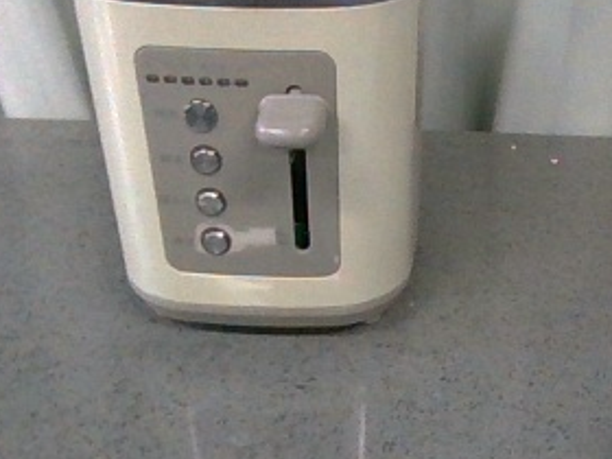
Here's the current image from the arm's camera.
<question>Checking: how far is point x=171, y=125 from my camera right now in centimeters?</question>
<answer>39.1</answer>
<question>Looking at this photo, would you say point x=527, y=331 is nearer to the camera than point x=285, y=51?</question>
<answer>No.</answer>
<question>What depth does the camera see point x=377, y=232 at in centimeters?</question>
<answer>41.1</answer>
